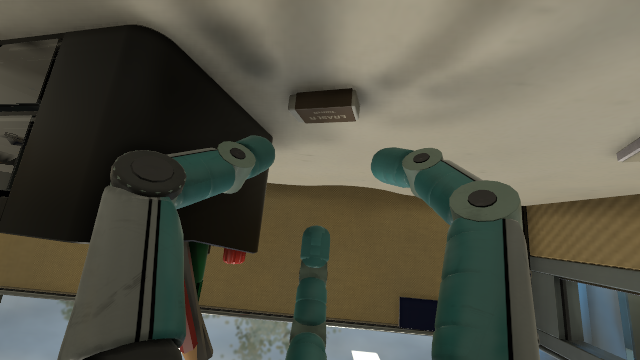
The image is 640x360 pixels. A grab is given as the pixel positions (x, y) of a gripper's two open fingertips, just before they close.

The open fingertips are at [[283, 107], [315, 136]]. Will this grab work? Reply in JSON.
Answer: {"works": false, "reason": "slips"}

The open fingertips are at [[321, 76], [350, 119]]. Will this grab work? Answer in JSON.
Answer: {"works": true}

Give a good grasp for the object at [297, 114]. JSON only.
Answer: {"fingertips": [[255, 103], [402, 101]]}

